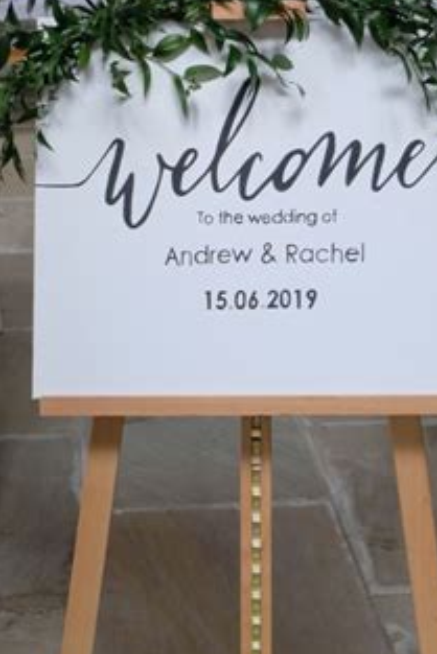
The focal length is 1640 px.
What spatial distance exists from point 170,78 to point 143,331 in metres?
0.34

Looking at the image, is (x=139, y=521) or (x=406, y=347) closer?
(x=406, y=347)

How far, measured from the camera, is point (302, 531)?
398 centimetres

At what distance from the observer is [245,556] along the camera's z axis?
253cm

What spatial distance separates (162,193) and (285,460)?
2342 mm

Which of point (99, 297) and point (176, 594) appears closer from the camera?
point (99, 297)

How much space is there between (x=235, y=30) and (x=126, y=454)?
245 centimetres

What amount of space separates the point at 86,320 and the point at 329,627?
1473 millimetres

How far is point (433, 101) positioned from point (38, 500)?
90.4 inches

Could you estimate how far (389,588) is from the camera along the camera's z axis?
3.67m

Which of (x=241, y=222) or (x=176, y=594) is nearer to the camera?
(x=241, y=222)

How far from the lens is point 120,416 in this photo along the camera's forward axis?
228cm

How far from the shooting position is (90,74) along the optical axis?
2168mm

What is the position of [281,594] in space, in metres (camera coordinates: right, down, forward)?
(0.14, 0.60, 3.65)

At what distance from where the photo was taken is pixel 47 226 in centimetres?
220

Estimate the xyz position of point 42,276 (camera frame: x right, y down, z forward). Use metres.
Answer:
(-0.23, -0.07, 2.21)

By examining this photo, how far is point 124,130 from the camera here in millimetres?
2179

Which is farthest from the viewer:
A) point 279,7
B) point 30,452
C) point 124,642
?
point 30,452

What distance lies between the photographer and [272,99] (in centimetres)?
217

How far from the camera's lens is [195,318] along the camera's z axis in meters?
2.23

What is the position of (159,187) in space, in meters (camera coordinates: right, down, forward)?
(-0.08, -0.19, 2.20)

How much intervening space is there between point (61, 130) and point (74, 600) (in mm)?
659

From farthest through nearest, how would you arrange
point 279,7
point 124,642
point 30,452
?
point 30,452, point 124,642, point 279,7
